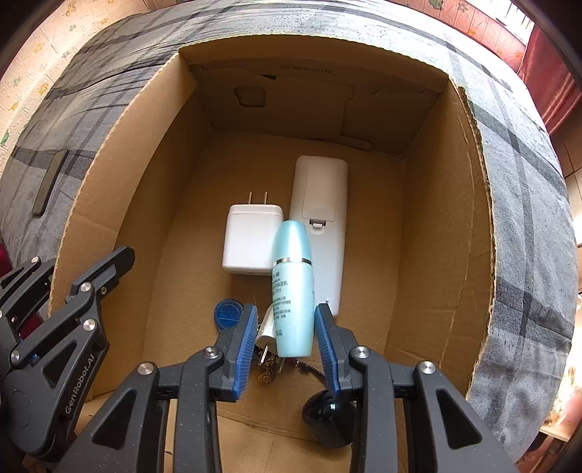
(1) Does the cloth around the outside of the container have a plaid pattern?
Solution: Yes, it does.
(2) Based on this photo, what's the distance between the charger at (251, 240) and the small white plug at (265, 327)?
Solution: 0.062 meters
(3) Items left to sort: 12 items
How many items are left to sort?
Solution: 12 items
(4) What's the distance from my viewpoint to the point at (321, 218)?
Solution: 0.165 meters
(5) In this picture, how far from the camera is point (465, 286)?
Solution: 0.080 meters
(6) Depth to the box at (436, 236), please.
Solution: 0.120 meters
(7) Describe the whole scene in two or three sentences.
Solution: A cardboard box sits on a grey plaid cloth with a few small items inside, including a white plug, a long white device and a light blue tube. Black gripper parts with blue tips reach in from the bottom of the view, and another black mechanical part is at the left.
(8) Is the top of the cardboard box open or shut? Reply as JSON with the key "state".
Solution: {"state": "open"}
